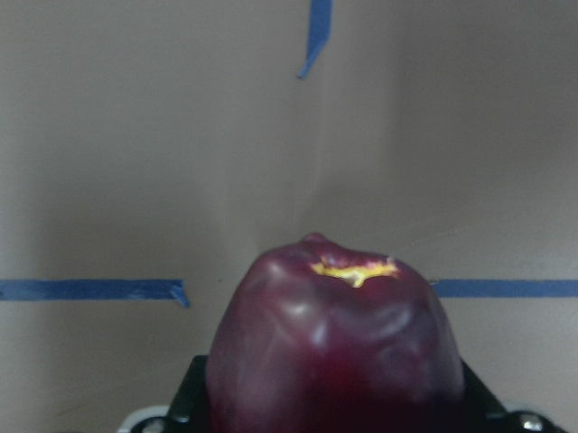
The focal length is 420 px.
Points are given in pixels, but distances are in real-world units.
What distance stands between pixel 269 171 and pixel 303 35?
62 millimetres

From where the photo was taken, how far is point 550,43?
0.20m

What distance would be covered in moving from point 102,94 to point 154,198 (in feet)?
0.16

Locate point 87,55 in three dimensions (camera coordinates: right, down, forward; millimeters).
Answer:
(-86, -69, 176)

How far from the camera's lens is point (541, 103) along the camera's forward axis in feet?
0.67

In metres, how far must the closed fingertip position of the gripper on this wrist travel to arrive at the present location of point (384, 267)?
0.06

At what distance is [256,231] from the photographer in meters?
0.20

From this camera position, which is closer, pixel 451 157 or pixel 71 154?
pixel 71 154

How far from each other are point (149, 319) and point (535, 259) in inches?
7.73

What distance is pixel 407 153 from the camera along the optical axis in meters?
0.20

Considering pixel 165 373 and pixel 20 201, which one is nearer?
pixel 20 201

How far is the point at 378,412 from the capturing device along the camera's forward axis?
15.2 cm

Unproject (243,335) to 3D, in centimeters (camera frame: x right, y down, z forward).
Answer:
(-1.9, 4.7, 16.8)

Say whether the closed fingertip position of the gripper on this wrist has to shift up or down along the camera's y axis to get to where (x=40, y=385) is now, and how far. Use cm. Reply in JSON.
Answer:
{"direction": "down", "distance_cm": 2.2}

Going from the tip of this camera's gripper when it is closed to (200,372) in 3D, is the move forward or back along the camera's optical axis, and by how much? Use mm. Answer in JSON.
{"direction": "back", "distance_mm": 23}

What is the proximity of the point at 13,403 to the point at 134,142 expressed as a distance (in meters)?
0.14

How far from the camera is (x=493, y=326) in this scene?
0.725ft

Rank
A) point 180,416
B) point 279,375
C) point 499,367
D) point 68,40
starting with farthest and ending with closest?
1. point 499,367
2. point 68,40
3. point 279,375
4. point 180,416

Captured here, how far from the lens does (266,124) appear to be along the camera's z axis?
0.621 ft

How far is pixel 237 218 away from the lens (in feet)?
0.64

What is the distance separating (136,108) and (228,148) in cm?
4.3

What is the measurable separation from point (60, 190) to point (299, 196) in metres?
0.11

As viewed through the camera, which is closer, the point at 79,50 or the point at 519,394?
the point at 79,50

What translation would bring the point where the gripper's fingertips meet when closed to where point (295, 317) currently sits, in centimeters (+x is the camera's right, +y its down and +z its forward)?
(-1.1, -1.9, 0.3)

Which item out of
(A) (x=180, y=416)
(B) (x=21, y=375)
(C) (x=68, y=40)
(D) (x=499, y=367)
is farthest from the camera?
(D) (x=499, y=367)

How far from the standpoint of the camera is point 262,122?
0.619 feet

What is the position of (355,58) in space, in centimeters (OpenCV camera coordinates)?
(2.9, -7.2, 18.9)
